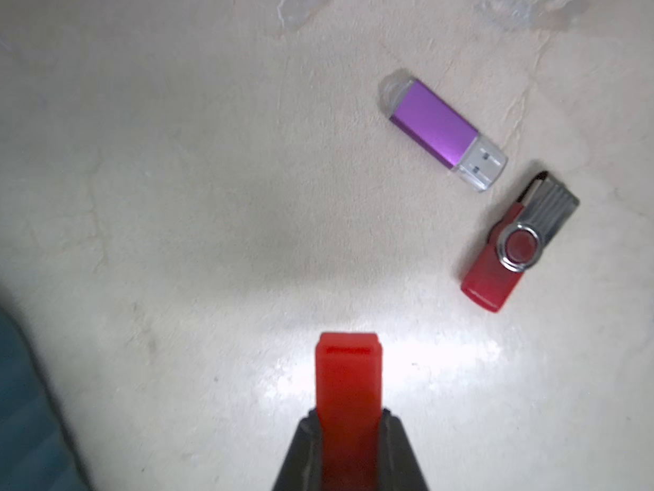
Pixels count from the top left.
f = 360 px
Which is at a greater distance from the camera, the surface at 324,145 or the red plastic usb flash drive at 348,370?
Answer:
The surface at 324,145.
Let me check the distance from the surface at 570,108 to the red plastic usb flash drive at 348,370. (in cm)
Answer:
About 12.5 cm.
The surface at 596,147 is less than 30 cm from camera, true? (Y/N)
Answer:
Y.
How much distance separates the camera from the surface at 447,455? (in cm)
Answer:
About 15.4 cm.
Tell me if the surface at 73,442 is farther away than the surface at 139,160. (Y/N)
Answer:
Y.
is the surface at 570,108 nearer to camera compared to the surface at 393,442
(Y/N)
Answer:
N.
